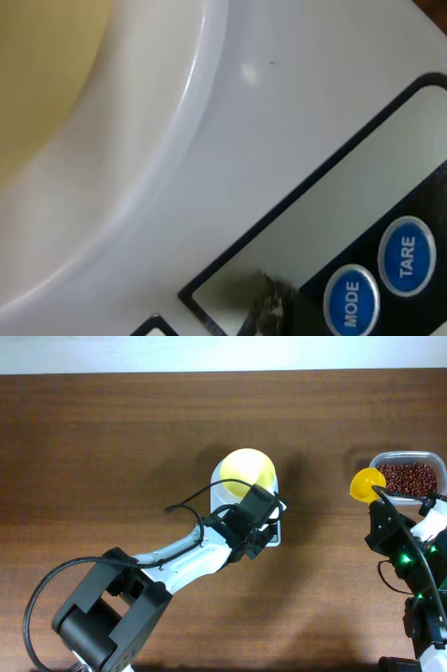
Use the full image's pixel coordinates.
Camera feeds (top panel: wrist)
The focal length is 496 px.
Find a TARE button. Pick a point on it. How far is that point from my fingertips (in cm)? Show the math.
Where the fingertips would meet: at (289, 318), depth: about 9.5 cm
TARE button: at (408, 254), depth: about 9.6 cm
Ahead = object depth - fingertip depth = 9.6 - 9.5 = 0.1 cm
Right of the fingertips: about 2.3 cm
Down from the fingertips: about -1.2 cm
Distance = sqrt(ahead^2 + right^2 + down^2) = sqrt(0.1^2 + 2.3^2 + (-1.2)^2) = 2.6 cm
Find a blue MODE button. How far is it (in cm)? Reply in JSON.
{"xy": [350, 304], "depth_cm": 9.7}
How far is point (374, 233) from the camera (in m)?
0.10
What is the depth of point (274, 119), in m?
0.10
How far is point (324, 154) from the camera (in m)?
0.10
